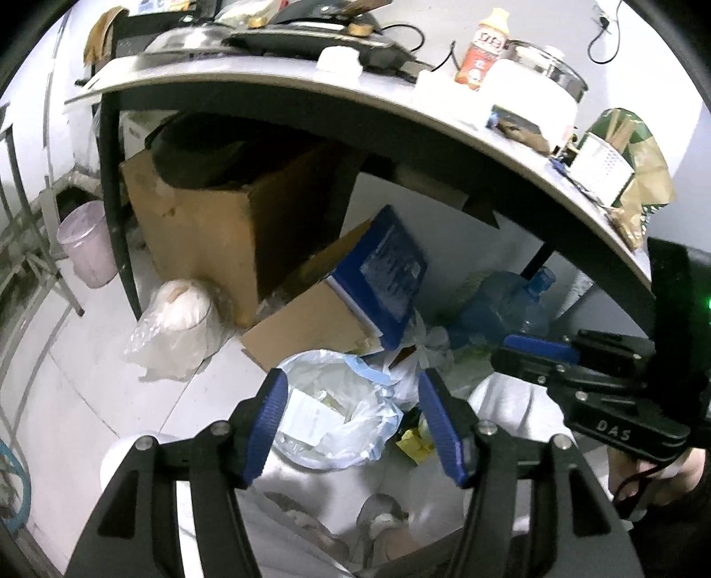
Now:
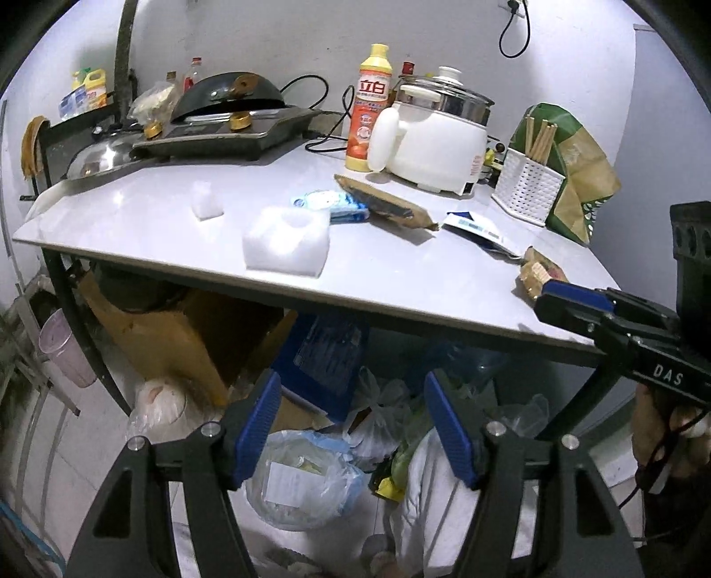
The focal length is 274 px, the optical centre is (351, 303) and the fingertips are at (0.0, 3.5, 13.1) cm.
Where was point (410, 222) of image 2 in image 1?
[531, 140]
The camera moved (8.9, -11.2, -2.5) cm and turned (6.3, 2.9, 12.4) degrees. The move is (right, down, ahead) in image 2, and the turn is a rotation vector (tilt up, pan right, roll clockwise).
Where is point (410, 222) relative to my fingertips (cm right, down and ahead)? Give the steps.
In image 1: (531, 140)
Lens distortion: too large to triangulate
Depth by eye ≈ 26.8 cm
Right of the camera ≈ 6.0 cm
Down from the camera ≈ -8.3 cm
From the fingertips = (right, down, depth) - fingertips = (6.0, -8.3, 26.8) - (0.0, 3.5, 13.1) = (6.0, -11.8, 13.7) cm
Between the fingers? no
